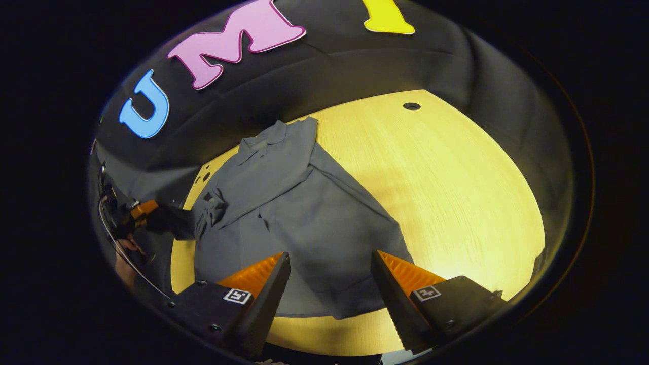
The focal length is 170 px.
**Question:** What is the depth value of the point at column 442, row 122?
A) 30.7 cm B) 88.6 cm C) 43.7 cm D) 62.2 cm
**Answer:** A)

**Question:** Is the point at column 345, row 175 or is the point at column 347, row 257 the farther one from the camera?
A) the point at column 345, row 175 B) the point at column 347, row 257
**Answer:** A)

**Question:** Say the depth of the point at column 282, row 241.
A) 49.7 cm B) 91.9 cm C) 26.9 cm D) 14.6 cm
**Answer:** C)

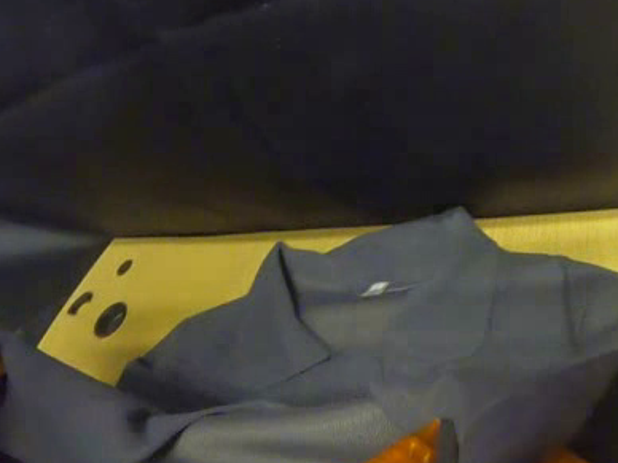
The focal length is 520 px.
**Question:** What is the depth value of the point at column 610, row 137?
A) 24.2 cm B) 16.9 cm
**Answer:** A)

**Question:** Is the point at column 532, row 280 or is the point at column 126, row 153 the farther one from the camera?
A) the point at column 126, row 153 B) the point at column 532, row 280
**Answer:** A)

**Question:** Say the depth of the point at column 370, row 228.
A) 43.3 cm B) 21.5 cm
**Answer:** A)

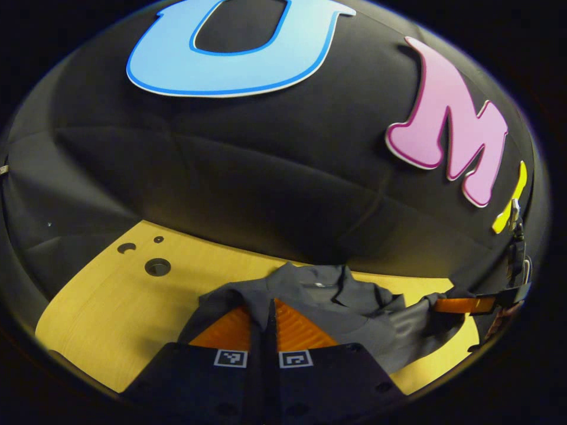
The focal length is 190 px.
**Question:** What is the depth value of the point at column 286, row 317?
A) 10.4 cm B) 40.2 cm C) 20.5 cm D) 79.0 cm
**Answer:** A)

**Question:** Say the depth of the point at column 168, row 136.
A) 22.0 cm B) 13.5 cm
**Answer:** A)

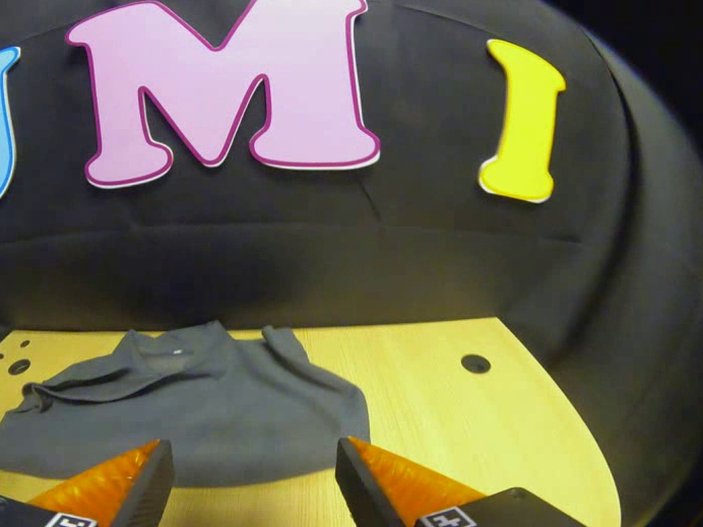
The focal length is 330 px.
**Question:** What is the depth value of the point at column 131, row 260?
A) 39.5 cm B) 26.9 cm C) 18.3 cm
**Answer:** A)

**Question:** Say the depth of the point at column 296, row 82.
A) 21.3 cm B) 31.2 cm
**Answer:** B)

